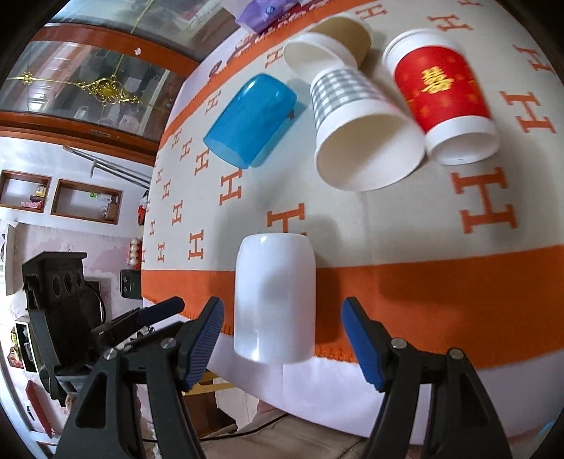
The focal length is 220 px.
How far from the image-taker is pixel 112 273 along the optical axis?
125.7cm

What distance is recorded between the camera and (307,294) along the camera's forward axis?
5.58 inches

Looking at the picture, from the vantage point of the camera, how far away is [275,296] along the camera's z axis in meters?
0.14

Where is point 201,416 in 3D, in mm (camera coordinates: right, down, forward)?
(-683, 1458, 1287)

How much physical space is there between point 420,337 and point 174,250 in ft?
1.26

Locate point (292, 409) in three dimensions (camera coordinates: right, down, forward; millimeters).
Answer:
(9, 168, 171)

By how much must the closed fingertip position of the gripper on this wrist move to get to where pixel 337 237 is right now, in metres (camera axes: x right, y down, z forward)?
(0.042, -0.041, 0.036)

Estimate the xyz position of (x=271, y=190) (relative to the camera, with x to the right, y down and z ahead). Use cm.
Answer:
(-1.1, -5.4, 21.6)

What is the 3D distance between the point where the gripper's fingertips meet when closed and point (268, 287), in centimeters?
1.5

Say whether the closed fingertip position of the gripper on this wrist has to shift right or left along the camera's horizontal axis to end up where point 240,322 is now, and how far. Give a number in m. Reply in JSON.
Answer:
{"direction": "left", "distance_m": 0.030}

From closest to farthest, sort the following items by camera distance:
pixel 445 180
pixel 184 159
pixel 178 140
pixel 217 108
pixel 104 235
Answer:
pixel 445 180 < pixel 217 108 < pixel 184 159 < pixel 178 140 < pixel 104 235

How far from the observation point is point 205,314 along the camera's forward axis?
95 mm

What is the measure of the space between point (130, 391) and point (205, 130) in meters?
0.41

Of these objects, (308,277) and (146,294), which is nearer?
(308,277)

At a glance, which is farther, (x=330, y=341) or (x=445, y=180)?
(x=330, y=341)

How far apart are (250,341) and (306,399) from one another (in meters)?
0.10

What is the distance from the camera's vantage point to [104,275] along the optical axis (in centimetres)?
120.9

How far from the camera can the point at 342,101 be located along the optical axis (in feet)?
0.32

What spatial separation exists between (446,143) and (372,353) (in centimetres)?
12.0

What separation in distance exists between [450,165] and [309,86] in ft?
0.58

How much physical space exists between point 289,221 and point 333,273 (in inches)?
2.51

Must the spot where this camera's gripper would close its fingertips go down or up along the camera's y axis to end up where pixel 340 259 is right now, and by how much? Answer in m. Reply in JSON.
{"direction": "up", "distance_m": 0.024}

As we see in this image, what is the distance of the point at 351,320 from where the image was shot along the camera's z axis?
100 mm

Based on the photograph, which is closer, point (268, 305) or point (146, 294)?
point (268, 305)

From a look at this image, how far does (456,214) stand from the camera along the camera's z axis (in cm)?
10.8

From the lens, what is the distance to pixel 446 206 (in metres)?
0.11

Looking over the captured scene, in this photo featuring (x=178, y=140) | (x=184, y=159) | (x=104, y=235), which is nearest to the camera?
(x=184, y=159)
